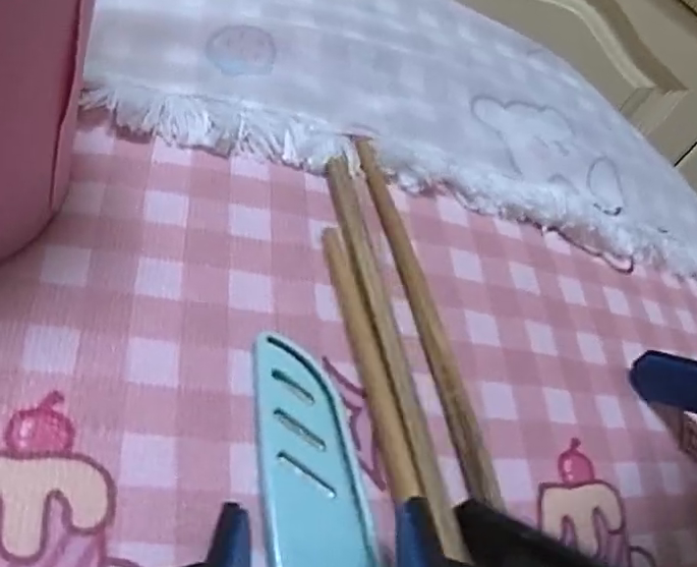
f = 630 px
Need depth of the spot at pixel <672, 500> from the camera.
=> 0.180 metres
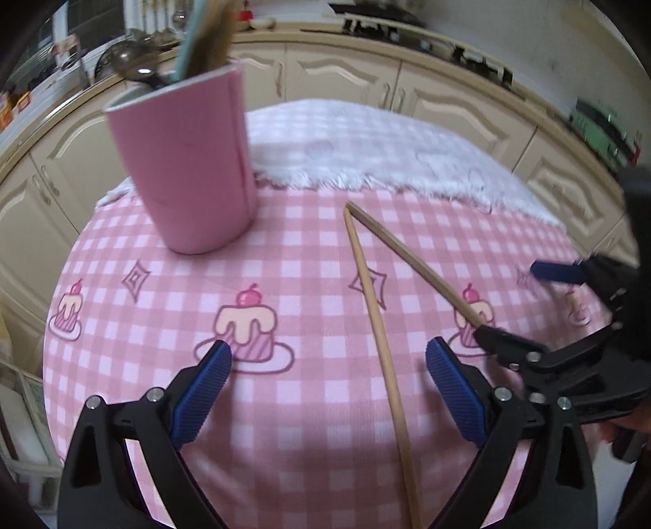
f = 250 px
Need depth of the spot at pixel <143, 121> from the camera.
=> 0.071 metres
